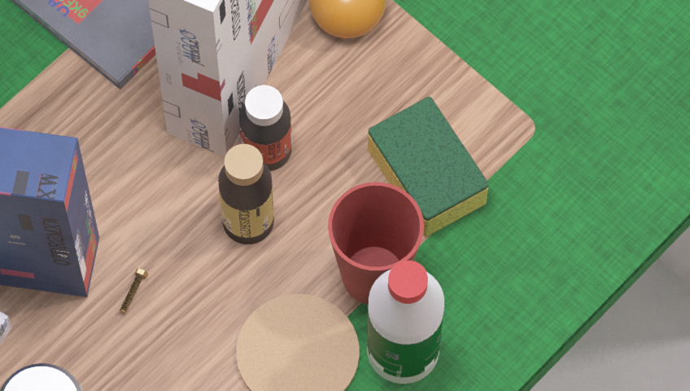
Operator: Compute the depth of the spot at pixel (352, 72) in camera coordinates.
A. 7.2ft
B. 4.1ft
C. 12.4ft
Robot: A
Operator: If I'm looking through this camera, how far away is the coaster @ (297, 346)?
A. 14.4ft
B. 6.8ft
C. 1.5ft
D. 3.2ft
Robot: B
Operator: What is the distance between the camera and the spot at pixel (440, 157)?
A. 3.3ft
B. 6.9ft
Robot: B
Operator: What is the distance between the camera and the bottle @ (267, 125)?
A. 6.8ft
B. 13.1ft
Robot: A
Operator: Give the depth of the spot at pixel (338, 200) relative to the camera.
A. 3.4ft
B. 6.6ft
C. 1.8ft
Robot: B
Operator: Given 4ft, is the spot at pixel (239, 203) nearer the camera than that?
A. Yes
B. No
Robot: B
